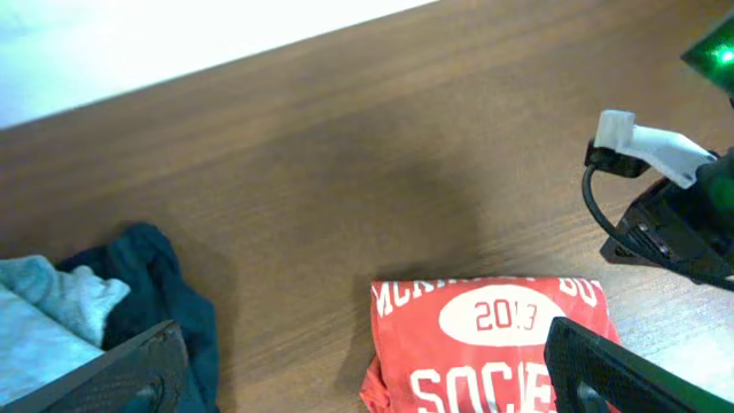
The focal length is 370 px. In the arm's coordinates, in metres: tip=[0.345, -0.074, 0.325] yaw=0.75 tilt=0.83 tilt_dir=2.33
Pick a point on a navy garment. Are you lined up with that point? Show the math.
Navy garment: pixel (139, 262)
Where the gripper would land if lowered vertically: (368, 349)
Error right in the picture ≈ -0.247 m
Error up in the picture ≈ 0.084 m
Picture right, in the arm's axes = (cos(yaw), sin(yaw)) = (cos(0.75), sin(0.75)) = (0.732, 0.682)
Picture up, in the arm's axes = (-sin(yaw), cos(yaw)) = (-0.682, 0.732)
Move = error right · picture right + error up · picture up = -0.247 · (0.732, 0.682) + 0.084 · (-0.682, 0.732) = (-0.238, -0.107) m
New position = tip + move = (0.345, -0.074) + (-0.238, -0.107) = (0.107, -0.181) m
Distance to move = √((-0.238)² + (-0.107)²) = 0.261 m
Lined up (within 0.02 m)? 0.261 ≥ 0.02, so no
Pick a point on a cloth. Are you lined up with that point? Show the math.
Cloth: pixel (72, 296)
Where the gripper would land if lowered vertically: (368, 349)
Error right in the picture ≈ -0.282 m
Error up in the picture ≈ 0.042 m
Picture right, in the arm's axes = (cos(yaw), sin(yaw)) = (cos(0.75), sin(0.75)) = (0.732, 0.682)
Picture up, in the arm's axes = (-sin(yaw), cos(yaw)) = (-0.682, 0.732)
Move = error right · picture right + error up · picture up = -0.282 · (0.732, 0.682) + 0.042 · (-0.682, 0.732) = (-0.235, -0.162) m
New position = tip + move = (0.345, -0.074) + (-0.235, -0.162) = (0.110, -0.236) m
Distance to move = √((-0.235)² + (-0.162)²) = 0.285 m
Lined up (within 0.02 m)? 0.285 ≥ 0.02, so no
